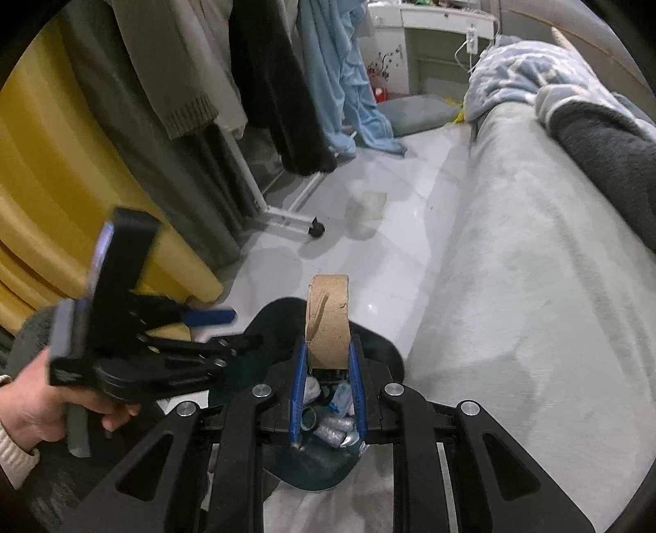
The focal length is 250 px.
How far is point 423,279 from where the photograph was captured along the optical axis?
0.634 meters

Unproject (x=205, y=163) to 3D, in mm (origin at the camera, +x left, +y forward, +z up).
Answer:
(359, 624, 331)

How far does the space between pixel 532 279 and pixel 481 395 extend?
3.80 inches

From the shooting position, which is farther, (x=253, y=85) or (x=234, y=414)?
(x=253, y=85)

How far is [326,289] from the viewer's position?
12.0 centimetres

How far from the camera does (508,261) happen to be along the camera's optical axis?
0.542ft

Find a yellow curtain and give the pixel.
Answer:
(62,172)

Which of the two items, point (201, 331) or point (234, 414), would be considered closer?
point (234, 414)

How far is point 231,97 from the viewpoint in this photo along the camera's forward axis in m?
0.340

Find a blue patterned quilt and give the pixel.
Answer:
(521, 70)

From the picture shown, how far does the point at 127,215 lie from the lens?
0.091 metres

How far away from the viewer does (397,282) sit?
64.5 centimetres

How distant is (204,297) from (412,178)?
2.689 ft

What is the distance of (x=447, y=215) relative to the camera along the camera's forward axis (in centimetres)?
72.8

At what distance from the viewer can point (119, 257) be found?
0.087 m

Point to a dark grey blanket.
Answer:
(607, 140)

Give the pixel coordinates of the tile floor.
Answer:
(410, 197)

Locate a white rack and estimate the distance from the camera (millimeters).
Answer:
[283,215], 772 millimeters

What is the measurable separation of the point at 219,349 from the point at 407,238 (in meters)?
0.652

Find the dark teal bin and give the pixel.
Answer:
(312,472)

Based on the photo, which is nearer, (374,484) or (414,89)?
(374,484)

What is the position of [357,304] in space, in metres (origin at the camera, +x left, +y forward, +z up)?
(-0.076, 0.637, -0.070)

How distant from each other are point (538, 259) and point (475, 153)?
476 mm
